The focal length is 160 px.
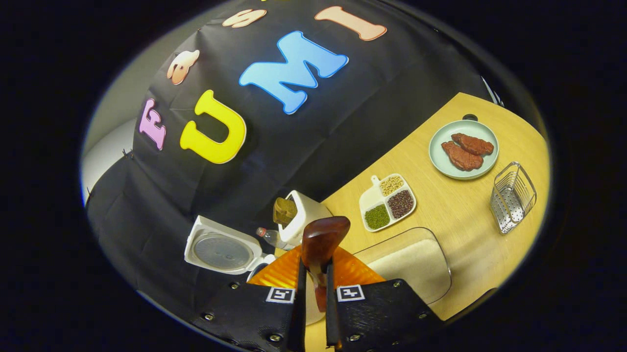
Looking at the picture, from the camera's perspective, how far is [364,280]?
0.08 m

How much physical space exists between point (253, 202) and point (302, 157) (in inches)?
14.36

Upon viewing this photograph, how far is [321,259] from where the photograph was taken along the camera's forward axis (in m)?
0.09

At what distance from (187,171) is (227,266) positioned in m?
0.56

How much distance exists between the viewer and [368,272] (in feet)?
0.28

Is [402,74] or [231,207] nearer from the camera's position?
[402,74]

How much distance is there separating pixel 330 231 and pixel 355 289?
0.04 meters

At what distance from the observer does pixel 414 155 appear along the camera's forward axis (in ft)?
1.36

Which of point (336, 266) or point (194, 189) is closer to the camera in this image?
point (336, 266)

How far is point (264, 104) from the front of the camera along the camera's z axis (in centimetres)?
50.5

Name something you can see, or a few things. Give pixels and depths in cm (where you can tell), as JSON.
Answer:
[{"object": "chopstick holder", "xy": [512, 198]}, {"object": "plate", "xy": [441, 161], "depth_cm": 31.2}, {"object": "clear rice tray", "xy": [416, 261]}]

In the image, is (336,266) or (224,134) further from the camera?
(224,134)

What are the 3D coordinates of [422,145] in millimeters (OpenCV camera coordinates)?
(338, -122, 404)

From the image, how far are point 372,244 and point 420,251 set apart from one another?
14.9 cm

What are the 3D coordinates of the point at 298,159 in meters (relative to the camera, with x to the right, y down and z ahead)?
(-0.070, -0.094, 0.634)

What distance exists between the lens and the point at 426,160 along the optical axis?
0.37 meters

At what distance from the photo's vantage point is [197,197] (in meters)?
0.69

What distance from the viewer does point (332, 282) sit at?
2.96 inches
